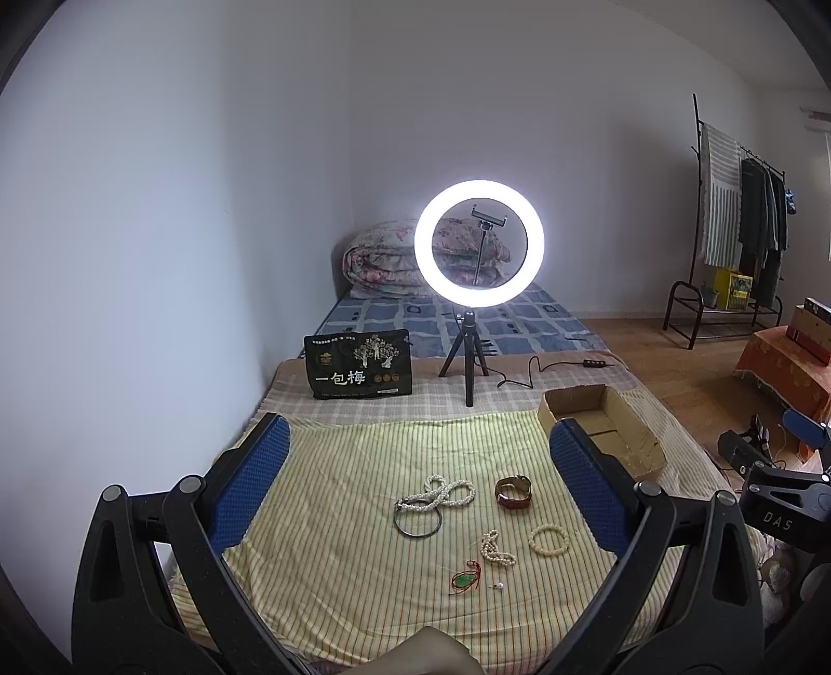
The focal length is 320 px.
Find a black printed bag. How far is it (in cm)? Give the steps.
Pixel: (359, 366)
Opposite edges: (305, 368), (411, 362)
Size in pixels = √((411 − 305)² + (368 − 362)²) = 106 px
True size ≈ 23.8 cm
Depth = focal length × true size ÷ size in pixels = 320 × 23.8 ÷ 106 = 71.8 cm
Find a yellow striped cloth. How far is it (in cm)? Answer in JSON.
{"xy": [338, 468], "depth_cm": 50.7}
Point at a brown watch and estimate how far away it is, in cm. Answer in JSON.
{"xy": [513, 492], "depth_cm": 45.0}
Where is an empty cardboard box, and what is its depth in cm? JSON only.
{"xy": [603, 431], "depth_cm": 54.3}
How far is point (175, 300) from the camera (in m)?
0.409
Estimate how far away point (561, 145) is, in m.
1.587
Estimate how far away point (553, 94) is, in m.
1.451
